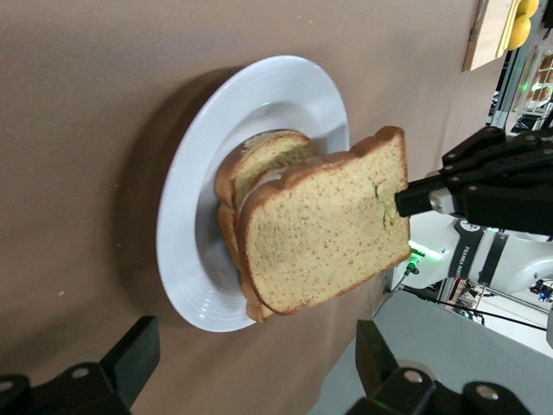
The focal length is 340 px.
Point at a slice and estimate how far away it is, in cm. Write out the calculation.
Location: (321, 228)
Edges: (241, 262), (393, 197)
Apparent size = √((393 - 241)² + (262 - 197)²) = 165 px
Physical size ≈ 13.7 cm
Depth = focal length · physical size / apparent size = 340 · 13.7 / 165 = 28.2 cm
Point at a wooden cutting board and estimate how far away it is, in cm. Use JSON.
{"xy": [482, 35], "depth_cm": 69.9}
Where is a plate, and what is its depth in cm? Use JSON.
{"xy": [281, 91], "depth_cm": 23.2}
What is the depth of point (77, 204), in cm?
18.0
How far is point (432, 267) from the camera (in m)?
0.700
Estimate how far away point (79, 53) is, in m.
0.159
